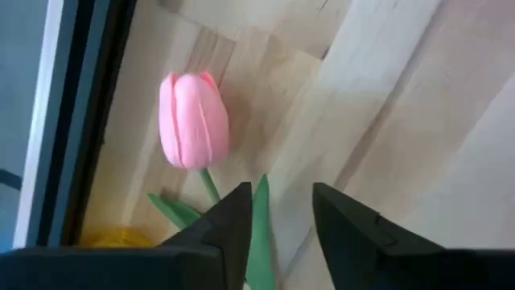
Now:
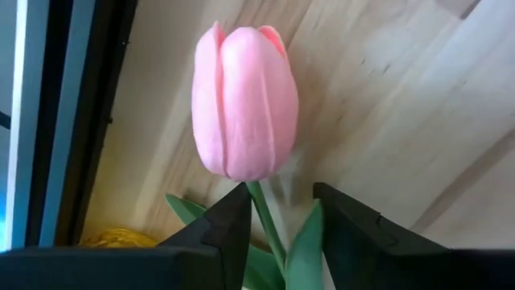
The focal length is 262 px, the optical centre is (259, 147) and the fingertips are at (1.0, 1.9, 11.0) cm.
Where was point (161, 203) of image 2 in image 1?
[143, 201]
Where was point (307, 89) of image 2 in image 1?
[237, 108]
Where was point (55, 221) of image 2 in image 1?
[62, 221]
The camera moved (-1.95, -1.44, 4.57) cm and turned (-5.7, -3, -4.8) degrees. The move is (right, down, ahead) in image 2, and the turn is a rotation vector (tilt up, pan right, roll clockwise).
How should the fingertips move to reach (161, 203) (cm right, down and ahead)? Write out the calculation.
In image 1: (143, 201)
Lens distortion: small
With the camera's turn undone = (143, 201) rotated by (5.7, 3, 4.8) degrees = (158, 165)
Parallax in y = 165 - 203 = -38 px
Pixels from centre = 165 - 147 = 18 px
Depth = (focal length * move down - pixels from centre * move ahead) / parallax = (262 * (-1.44) - 18 * 4.57) / (-38) = (-377.28 - 82.26) / (-38) = -459.54 / (-38) = 12.1 cm
Right of the camera = (x - centre x) * depth / focal length = (161 - 259) * 12.1 / 262 = -4.5 cm
Down from the camera = (y - centre y) * depth / focal length = (203 - 147) * 12.1 / 262 = 2.6 cm
Offset = (right, down, depth) - fingertips = (-4.5, 2.6, 12.1) - (1.0, 1.9, 11.0) = (-5.5, 0.7, 1.1) cm
Between the fingers? no
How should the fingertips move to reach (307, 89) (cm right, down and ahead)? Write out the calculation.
In image 1: (237, 108)
Lens distortion: small
With the camera's turn undone = (237, 108) rotated by (5.7, 3, 4.8) degrees = (255, 80)
Parallax in x = 255 - 307 = -52 px
Pixels from centre = 255 - 259 = -4 px
Depth = (focal length * move right - pixels from centre * move ahead) / parallax = (262 * (-1.95) - (-4) * 4.57) / (-52) = (-510.9 - (-18.28)) / (-52) = -492.62 / (-52) = 9.5 cm
Right of the camera = (x - centre x) * depth / focal length = (307 - 259) * 9.5 / 262 = 1.7 cm
Down from the camera = (y - centre y) * depth / focal length = (89 - 147) * 9.5 / 262 = -2.1 cm
Offset = (right, down, depth) - fingertips = (1.7, -2.1, 9.5) - (1.0, 1.9, 11.0) = (0.7, -4.0, -1.5) cm
Between the fingers? no
